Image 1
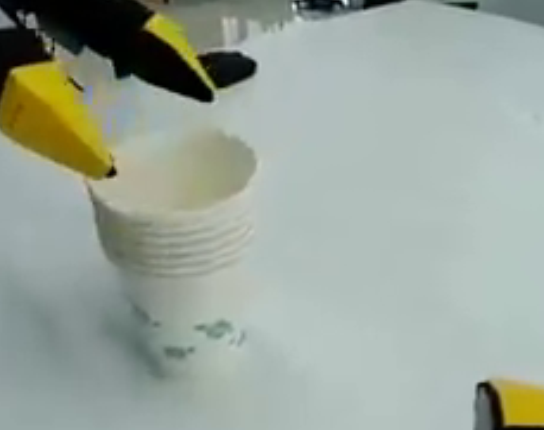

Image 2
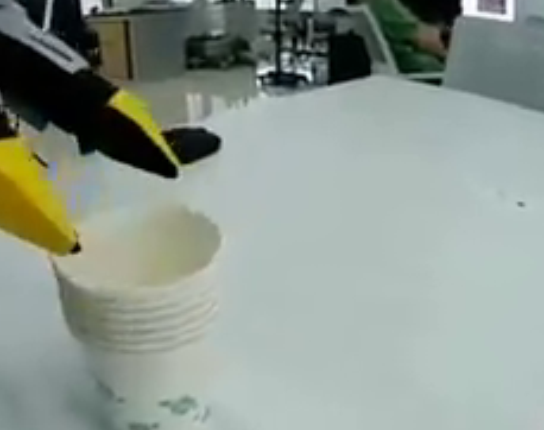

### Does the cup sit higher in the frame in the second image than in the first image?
No

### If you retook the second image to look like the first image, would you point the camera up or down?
Down

